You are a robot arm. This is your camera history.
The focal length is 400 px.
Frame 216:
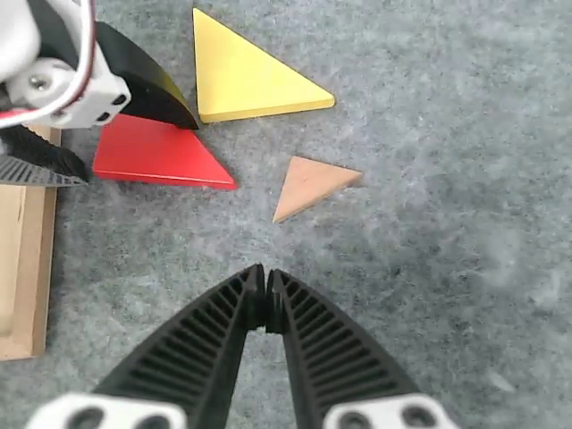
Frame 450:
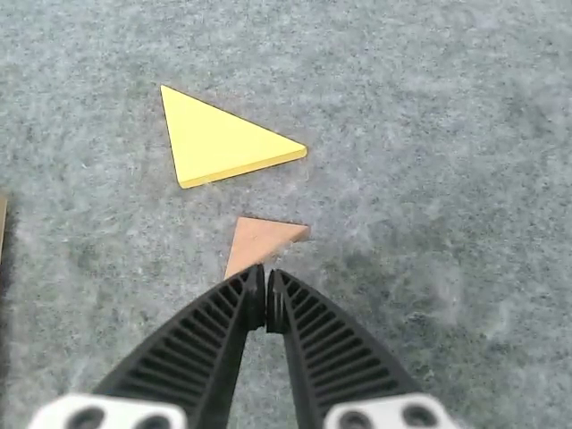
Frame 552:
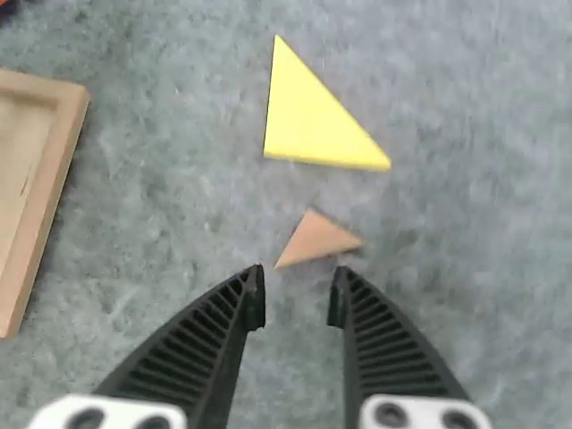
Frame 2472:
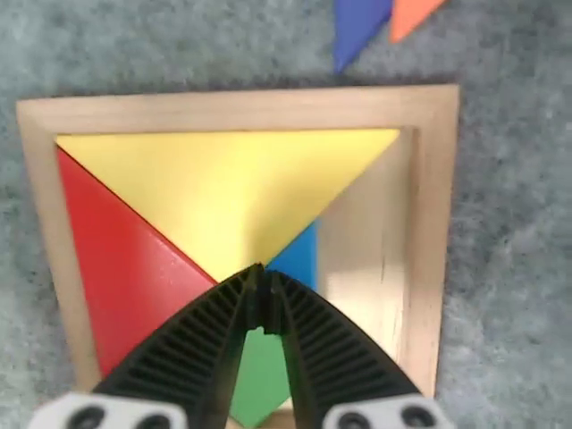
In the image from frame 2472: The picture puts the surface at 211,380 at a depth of 84 mm.
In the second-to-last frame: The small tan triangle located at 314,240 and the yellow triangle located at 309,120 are 66 mm apart.
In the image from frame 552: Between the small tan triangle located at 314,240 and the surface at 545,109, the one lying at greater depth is the surface at 545,109.
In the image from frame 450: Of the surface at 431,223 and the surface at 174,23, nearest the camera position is the surface at 431,223.
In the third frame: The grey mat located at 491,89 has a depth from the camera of 248 mm.
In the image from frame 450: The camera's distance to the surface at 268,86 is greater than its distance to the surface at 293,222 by 41 mm.
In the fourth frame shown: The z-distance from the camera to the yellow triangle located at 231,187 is 123 mm.
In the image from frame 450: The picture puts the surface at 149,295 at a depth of 192 mm.
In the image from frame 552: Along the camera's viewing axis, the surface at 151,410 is 73 mm out.
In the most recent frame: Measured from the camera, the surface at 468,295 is 128 mm away.
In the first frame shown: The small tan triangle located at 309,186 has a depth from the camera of 195 mm.
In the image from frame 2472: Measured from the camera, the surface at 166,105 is 116 mm away.
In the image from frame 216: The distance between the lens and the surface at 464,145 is 201 mm.
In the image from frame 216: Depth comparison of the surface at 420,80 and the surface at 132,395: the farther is the surface at 420,80.
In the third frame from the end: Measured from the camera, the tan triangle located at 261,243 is 197 mm away.
